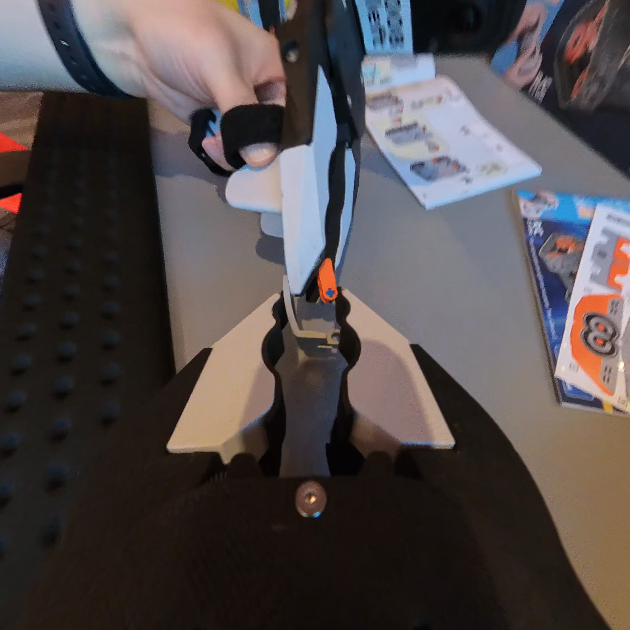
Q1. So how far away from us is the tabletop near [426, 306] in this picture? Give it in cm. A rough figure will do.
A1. 19 cm

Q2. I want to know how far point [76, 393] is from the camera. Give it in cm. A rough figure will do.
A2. 14 cm

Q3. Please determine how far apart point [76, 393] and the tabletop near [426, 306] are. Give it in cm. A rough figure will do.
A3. 22 cm

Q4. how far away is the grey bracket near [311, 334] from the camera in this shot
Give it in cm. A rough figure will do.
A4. 13 cm

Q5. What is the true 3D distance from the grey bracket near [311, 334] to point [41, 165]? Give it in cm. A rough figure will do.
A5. 29 cm

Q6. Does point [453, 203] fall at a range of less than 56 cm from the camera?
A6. Yep

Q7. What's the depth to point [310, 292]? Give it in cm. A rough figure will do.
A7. 14 cm

